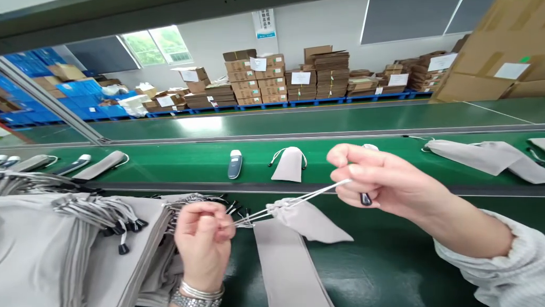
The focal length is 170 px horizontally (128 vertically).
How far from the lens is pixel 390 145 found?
0.60 m

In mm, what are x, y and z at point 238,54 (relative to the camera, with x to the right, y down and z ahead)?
(-537, -2099, 2911)

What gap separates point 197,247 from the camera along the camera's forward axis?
7.12 inches

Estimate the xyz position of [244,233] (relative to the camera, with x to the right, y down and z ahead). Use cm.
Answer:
(-5.8, 22.1, 32.8)

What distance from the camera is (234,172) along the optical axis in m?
0.51

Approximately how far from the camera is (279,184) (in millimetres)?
453

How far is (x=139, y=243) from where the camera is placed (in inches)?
8.43

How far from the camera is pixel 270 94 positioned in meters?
3.23

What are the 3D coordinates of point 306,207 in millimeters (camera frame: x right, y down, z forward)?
(39, 84, 186)

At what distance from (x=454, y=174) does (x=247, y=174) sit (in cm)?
61.9

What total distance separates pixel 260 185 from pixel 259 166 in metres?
0.11

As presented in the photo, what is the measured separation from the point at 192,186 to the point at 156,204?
0.25 metres

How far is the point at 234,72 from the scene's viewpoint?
300.5 cm

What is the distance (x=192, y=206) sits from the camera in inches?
8.42

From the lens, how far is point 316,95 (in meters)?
3.23
